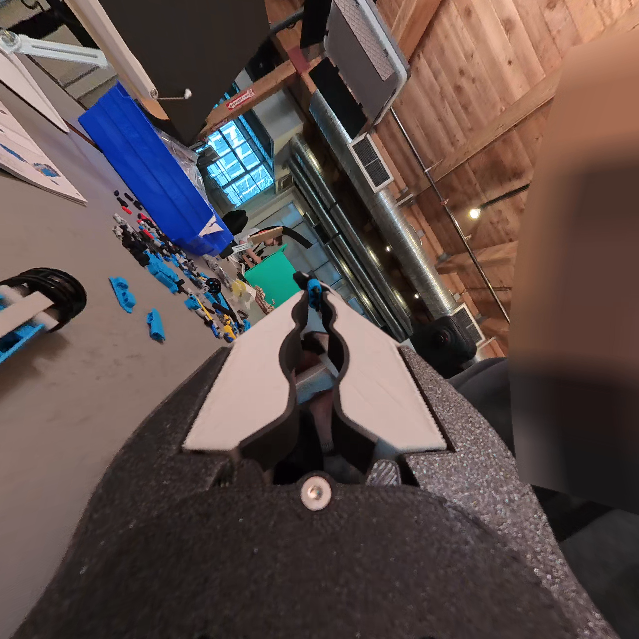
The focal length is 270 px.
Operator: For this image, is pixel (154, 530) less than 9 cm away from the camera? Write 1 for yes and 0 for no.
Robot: 1
